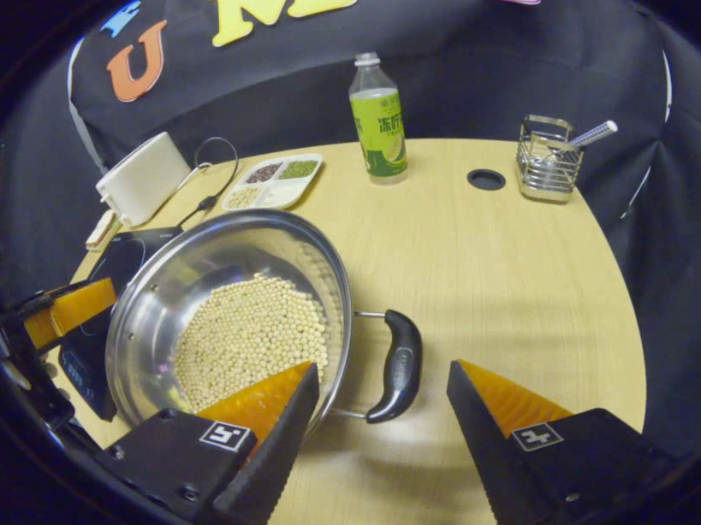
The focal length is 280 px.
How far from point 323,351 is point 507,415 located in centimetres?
17.7

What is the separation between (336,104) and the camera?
0.517 m

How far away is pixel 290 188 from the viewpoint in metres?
0.405

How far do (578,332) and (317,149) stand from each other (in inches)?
21.71

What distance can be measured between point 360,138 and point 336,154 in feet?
0.532

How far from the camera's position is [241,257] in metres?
0.298

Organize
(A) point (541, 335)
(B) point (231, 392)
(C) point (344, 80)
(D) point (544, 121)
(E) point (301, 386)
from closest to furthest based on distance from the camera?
1. (E) point (301, 386)
2. (A) point (541, 335)
3. (B) point (231, 392)
4. (D) point (544, 121)
5. (C) point (344, 80)

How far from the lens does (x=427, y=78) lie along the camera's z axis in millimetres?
428

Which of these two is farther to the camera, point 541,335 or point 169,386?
point 169,386

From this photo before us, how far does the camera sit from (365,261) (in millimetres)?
291

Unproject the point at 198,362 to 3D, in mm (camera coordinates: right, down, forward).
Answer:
(-167, 119, 246)

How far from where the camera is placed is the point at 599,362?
0.147m

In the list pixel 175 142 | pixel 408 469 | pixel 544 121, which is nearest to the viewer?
pixel 408 469

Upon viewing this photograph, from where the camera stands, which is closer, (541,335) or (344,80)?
(541,335)

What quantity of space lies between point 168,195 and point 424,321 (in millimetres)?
655

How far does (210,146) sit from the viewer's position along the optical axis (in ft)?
2.116

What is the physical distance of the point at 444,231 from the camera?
0.293 metres

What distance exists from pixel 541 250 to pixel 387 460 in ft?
0.884

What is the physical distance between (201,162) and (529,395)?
89.9 centimetres

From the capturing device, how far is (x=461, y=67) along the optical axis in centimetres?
38.6

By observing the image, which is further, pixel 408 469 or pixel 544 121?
pixel 544 121

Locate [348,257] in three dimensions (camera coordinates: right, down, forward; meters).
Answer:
(-0.002, -0.006, 0.302)

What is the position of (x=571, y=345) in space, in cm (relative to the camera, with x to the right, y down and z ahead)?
(18.5, 8.2, 16.8)
